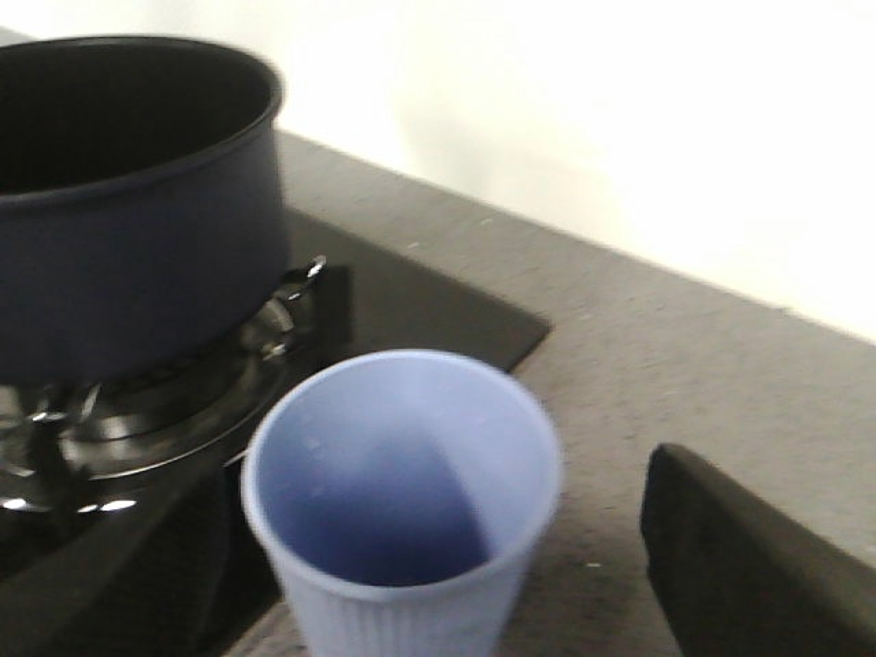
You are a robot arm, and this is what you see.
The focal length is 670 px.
Where does the pot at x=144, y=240 sit, left or right, with respect to the gripper?
=> left
Which way should the end effector shift to line up with the light blue ribbed cup, left or right?
=> left
If we only count the gripper's forward direction, how far is the light blue ribbed cup from the fingertips?
=> approx. 9.6 cm
